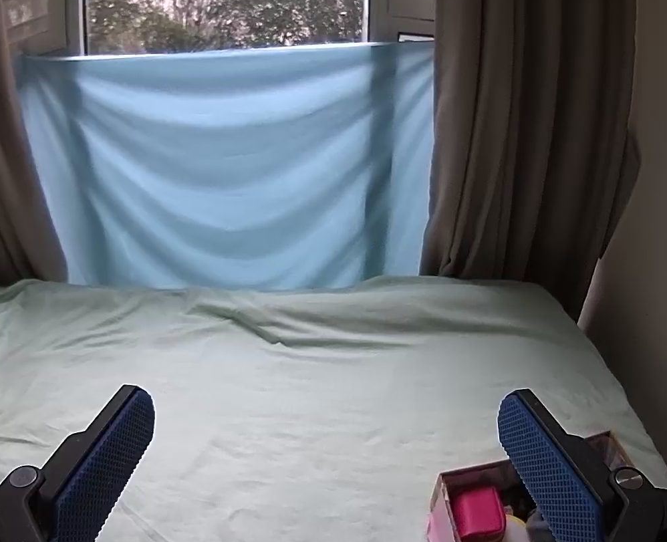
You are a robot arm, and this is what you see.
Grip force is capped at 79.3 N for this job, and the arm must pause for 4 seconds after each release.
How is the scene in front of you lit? Soft daylight from the window
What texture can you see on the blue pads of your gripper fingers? The blue pads have a fine, grid-like texture of small bumps.
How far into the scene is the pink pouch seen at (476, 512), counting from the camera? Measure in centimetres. 45.8 cm
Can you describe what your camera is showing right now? My two gripper fingers are over a pale green sheet, with a box of items at the lower right and a light blue cloth hanging across a window between brown curtains.
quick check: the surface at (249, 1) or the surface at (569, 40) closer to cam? the surface at (569, 40)
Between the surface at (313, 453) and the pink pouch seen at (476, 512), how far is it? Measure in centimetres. 29.2 cm
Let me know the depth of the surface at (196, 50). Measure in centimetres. 97.0 cm
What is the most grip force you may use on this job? I may use a grip force of up to 79.3 N.
